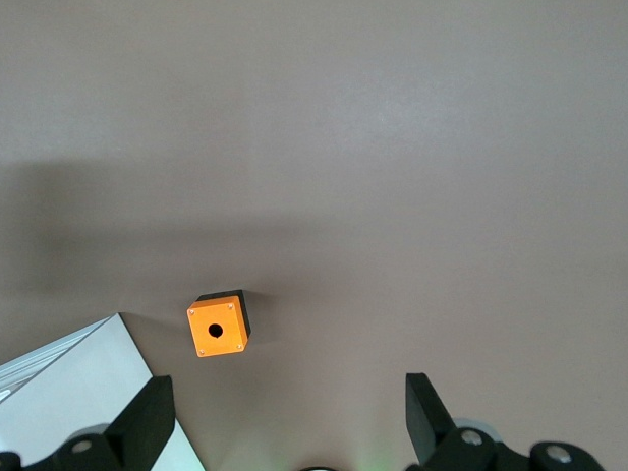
distance camera point (338, 360)
Report lengths in cm. Use a full sentence.
Point (338, 360) appears at a camera distance of 65 centimeters.
distance camera point (526, 191)
Report lengths in cm. Use a full sentence.
Point (526, 191) appears at a camera distance of 59 centimeters.
distance camera point (570, 304)
Report lengths in cm. Use a full sentence.
Point (570, 304) appears at a camera distance of 62 centimeters.
distance camera point (203, 421)
Report lengths in cm. Use a full sentence.
Point (203, 421) appears at a camera distance of 69 centimeters.
